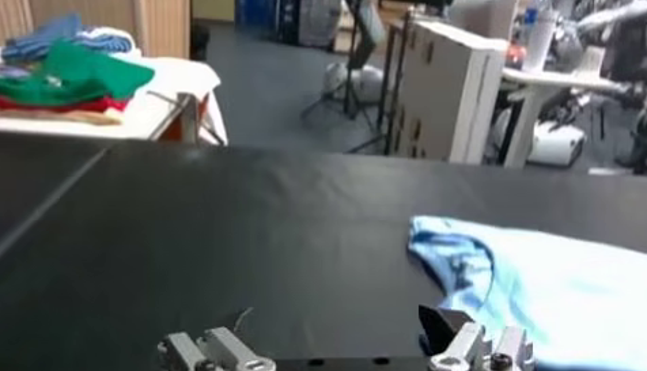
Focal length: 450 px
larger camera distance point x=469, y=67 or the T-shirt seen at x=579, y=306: point x=469, y=67
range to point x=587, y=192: 25.9 inches
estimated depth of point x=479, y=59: 52.7 inches
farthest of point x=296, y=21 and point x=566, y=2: point x=296, y=21
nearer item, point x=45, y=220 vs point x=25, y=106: point x=45, y=220
